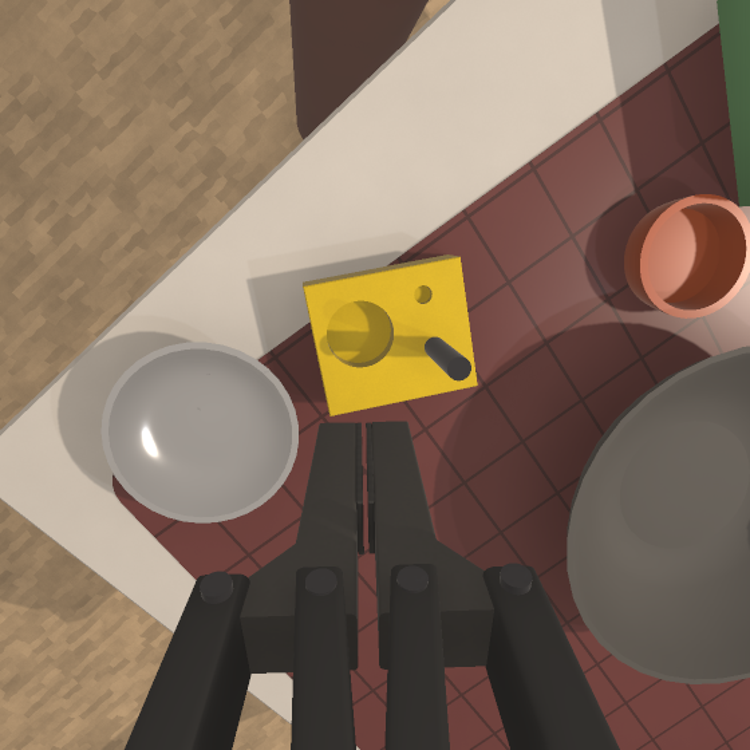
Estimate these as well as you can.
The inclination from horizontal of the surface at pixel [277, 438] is 49 degrees.
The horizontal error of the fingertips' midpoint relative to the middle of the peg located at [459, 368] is 46 millimetres.
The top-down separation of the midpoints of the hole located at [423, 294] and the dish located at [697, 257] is 133 millimetres.
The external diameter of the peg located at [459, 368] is 9 millimetres.
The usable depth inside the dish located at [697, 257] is 15 millimetres.
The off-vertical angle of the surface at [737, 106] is 0 degrees.
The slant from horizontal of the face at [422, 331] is 1 degree.
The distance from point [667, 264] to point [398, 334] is 143 millimetres.
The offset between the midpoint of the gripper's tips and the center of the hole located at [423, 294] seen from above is 44 millimetres.
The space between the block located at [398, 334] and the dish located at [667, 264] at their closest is 85 millimetres.
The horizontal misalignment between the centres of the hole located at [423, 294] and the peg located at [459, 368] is 24 millimetres.
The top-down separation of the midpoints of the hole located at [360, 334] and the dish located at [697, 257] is 163 millimetres.
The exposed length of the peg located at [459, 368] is 42 millimetres.
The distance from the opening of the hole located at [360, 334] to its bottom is 9 millimetres.
